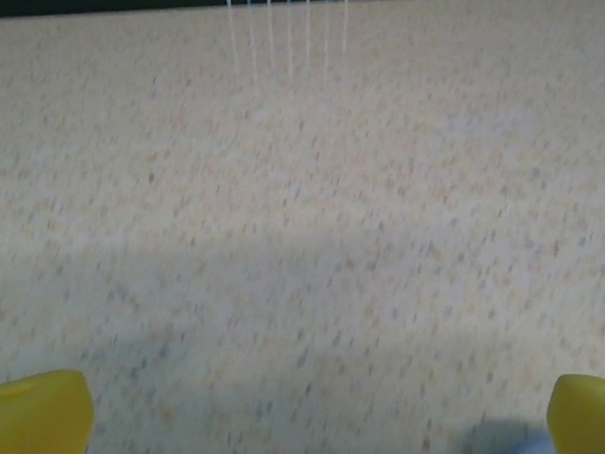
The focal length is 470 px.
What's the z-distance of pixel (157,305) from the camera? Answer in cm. 19.5 centimetres
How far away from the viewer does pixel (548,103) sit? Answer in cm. 30.3 centimetres
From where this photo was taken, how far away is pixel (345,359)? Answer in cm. 17.6 centimetres
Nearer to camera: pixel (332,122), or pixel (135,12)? pixel (332,122)
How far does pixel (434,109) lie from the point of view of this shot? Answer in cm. 29.9 centimetres
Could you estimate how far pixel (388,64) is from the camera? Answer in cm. 34.3 centimetres
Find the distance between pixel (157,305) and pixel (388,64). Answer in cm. 24.6 centimetres
